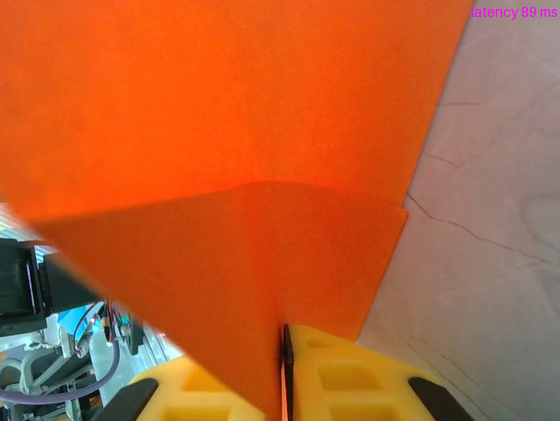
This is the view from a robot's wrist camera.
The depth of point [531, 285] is 0.06 m.
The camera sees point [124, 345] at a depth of 0.40 m.
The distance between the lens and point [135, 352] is 0.34 m.
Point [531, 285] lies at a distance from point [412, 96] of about 0.04 m.
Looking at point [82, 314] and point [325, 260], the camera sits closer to point [325, 260].
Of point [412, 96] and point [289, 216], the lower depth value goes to point [412, 96].
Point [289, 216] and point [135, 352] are 0.31 m apart.
